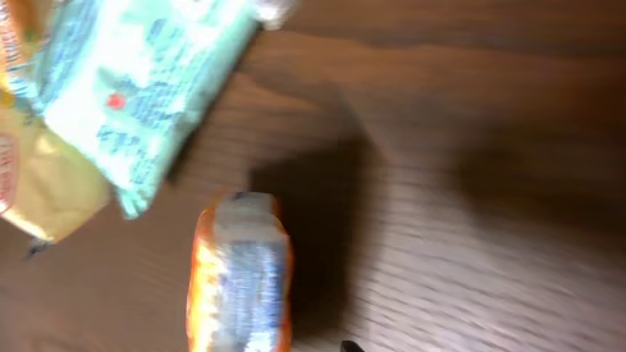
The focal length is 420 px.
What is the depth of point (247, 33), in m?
0.14
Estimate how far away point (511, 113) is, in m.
0.10
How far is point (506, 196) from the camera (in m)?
0.11
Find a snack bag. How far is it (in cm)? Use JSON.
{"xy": [237, 325], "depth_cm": 11.3}
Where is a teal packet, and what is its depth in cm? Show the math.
Position in the image: (135, 63)
Edge pixels: (50, 25), (201, 117)
Span in pixels = √((201 − 50)² + (117 − 25)²) = 177 px
True span ≈ 6.3 cm
Depth = focal length × true span ÷ span in pixels = 420 × 6.3 ÷ 177 = 14.9 cm
